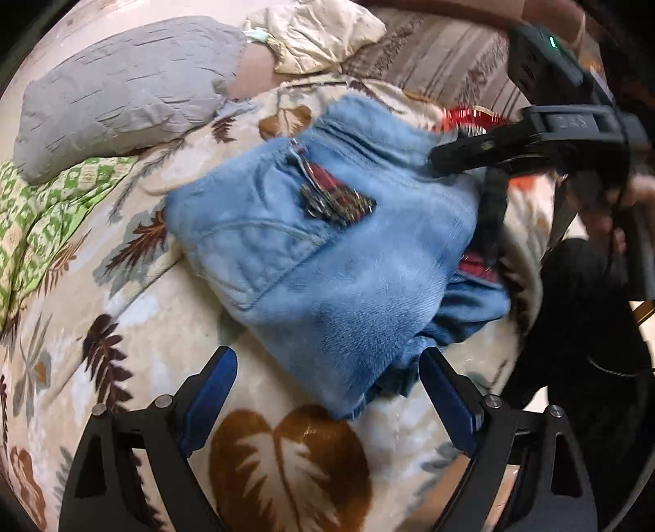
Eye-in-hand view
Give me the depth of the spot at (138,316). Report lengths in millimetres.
Its depth is about 180 mm.
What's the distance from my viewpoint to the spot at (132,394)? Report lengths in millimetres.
It's 141 mm away.
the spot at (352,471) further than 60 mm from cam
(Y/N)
Y
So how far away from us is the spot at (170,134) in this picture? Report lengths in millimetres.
The depth is 332 mm.
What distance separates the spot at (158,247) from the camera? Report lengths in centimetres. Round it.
That's 22 cm.
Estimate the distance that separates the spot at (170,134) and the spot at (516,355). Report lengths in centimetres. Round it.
About 58 cm.
